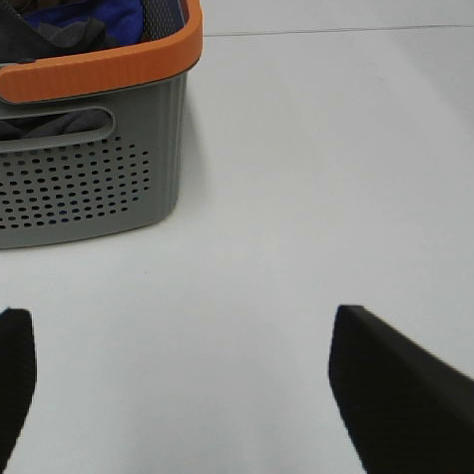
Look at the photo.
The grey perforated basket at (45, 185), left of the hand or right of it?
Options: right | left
left
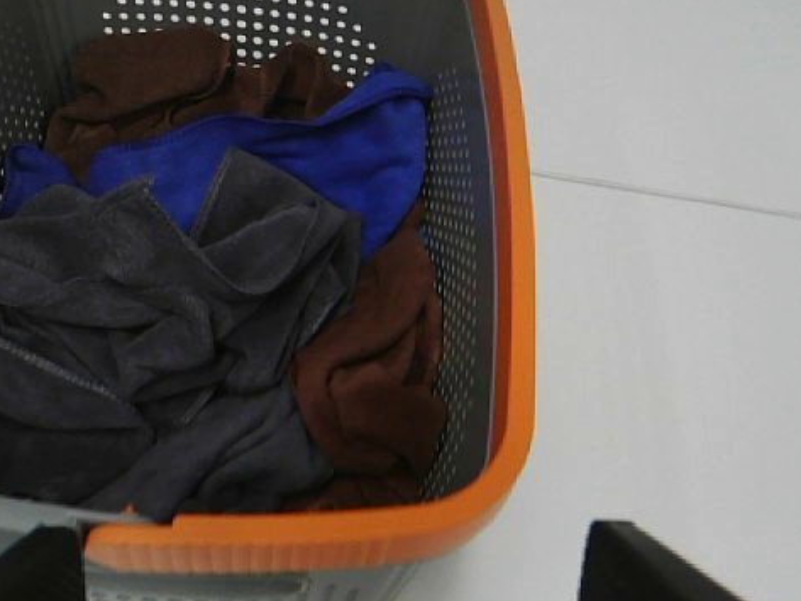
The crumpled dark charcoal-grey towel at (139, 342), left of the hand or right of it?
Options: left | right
left
